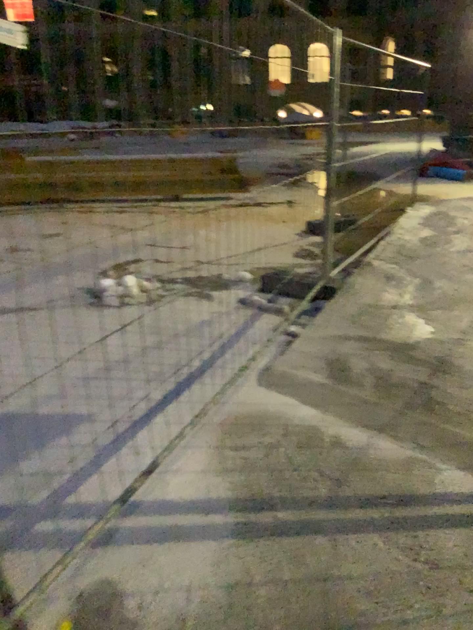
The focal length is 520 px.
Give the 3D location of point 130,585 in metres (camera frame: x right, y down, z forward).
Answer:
(-0.33, 0.87, 1.65)

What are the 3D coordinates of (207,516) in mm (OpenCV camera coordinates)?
(-105, 772, 1935)

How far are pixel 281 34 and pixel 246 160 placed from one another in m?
0.81

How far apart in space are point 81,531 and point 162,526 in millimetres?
284

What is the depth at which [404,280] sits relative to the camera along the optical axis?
14.0 feet

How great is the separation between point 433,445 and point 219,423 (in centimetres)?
98

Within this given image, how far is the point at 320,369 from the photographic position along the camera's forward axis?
300 cm

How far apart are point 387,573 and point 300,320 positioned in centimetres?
213

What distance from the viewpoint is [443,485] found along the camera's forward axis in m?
2.09

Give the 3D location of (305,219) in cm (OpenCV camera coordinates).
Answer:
(48, -61, 361)

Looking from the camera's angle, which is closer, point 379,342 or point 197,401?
point 197,401

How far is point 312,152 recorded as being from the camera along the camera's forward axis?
3.56m

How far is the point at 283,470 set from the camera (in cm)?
219

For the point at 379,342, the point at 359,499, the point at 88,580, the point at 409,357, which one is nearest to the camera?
the point at 88,580

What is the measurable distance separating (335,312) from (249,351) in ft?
2.78

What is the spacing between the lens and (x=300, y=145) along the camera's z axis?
3.31 m

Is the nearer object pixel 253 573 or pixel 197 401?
pixel 253 573

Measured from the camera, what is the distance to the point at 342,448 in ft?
7.64

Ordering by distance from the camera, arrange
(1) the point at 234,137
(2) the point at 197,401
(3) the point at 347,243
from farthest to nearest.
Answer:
(3) the point at 347,243, (2) the point at 197,401, (1) the point at 234,137

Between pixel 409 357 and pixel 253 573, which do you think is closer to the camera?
pixel 253 573

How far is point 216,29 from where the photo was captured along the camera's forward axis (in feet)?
6.78

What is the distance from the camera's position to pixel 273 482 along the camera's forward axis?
212 cm

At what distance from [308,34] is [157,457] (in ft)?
8.74
